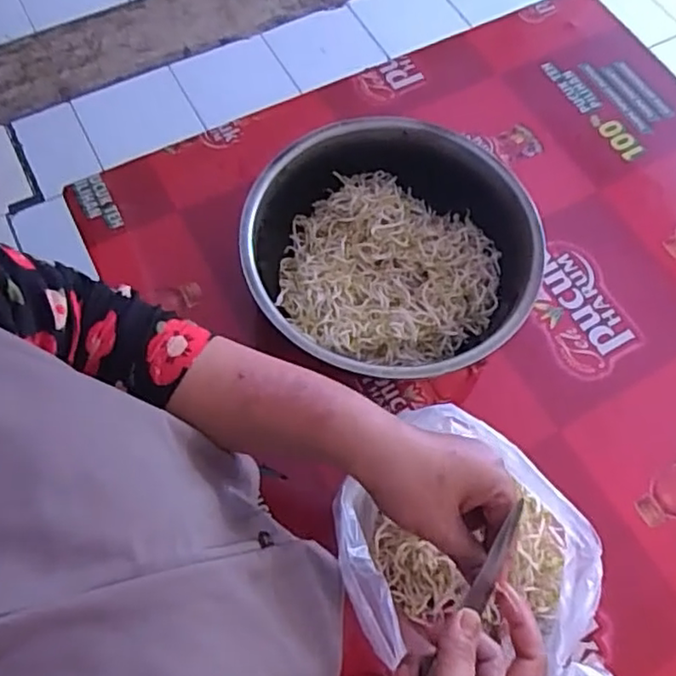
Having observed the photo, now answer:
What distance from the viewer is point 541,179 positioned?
0.80m

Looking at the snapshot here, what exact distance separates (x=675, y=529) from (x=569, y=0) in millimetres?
721

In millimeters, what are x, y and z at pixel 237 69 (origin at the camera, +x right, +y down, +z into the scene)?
(-305, -813, 1891)

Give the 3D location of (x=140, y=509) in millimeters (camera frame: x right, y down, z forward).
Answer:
(-83, 72, 271)

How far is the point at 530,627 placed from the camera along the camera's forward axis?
0.38 metres

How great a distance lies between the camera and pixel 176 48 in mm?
1783

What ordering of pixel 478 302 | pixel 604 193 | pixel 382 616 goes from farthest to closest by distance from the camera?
pixel 604 193
pixel 478 302
pixel 382 616

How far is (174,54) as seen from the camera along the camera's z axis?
1.80 meters

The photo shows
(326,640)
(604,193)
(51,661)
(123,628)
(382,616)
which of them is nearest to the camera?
(51,661)

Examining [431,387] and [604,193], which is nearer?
[431,387]

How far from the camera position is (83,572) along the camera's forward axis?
23.2 cm

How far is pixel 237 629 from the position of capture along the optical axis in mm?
302

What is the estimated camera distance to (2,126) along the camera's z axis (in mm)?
1672

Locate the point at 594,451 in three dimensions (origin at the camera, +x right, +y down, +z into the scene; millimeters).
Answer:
(264, 116, 664)

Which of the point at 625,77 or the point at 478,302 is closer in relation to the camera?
the point at 478,302

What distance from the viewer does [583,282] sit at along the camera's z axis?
29.15 inches

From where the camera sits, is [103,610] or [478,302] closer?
[103,610]

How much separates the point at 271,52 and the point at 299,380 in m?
1.76

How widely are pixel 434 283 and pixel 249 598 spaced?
43.9 cm

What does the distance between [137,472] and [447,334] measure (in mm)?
439

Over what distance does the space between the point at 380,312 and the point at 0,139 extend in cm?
147.8

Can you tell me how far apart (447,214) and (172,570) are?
1.836 ft

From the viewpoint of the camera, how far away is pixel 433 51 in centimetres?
87.9
